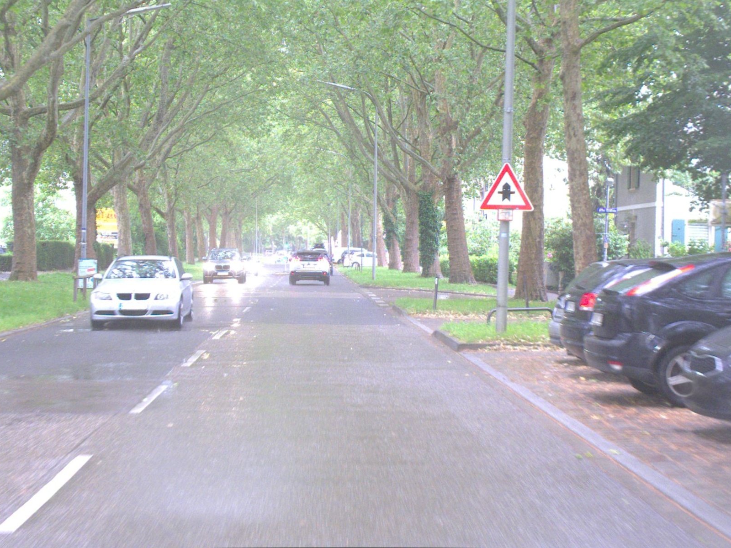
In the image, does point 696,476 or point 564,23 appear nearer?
point 696,476

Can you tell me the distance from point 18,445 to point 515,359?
33.1 ft

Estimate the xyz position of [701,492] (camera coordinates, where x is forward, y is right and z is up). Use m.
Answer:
(9.91, 2.11, -1.37)

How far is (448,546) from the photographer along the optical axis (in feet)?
26.9

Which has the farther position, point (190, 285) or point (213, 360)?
point (190, 285)

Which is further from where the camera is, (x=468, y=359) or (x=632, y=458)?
(x=468, y=359)

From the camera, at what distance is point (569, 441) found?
41.6 ft

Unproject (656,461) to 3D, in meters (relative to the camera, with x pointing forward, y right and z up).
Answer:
(11.14, 2.06, -1.32)

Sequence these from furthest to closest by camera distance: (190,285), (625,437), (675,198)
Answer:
(675,198)
(190,285)
(625,437)

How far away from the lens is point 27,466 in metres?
10.8

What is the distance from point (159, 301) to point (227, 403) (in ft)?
51.5

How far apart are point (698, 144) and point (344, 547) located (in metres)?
35.3

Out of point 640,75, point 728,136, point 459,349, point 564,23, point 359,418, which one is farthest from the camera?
point 640,75

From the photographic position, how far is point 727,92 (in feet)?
135

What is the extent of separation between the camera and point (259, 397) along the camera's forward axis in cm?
1580

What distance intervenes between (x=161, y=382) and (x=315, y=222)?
7.30 metres

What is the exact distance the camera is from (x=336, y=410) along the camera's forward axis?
1496 centimetres

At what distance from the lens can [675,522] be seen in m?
8.85

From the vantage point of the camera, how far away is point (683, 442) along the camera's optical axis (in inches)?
483

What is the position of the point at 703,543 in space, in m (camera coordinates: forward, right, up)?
(8.34, 1.79, -1.42)

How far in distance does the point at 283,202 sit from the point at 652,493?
14.8 meters

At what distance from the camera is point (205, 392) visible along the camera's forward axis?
16224mm

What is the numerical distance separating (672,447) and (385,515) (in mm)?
3756
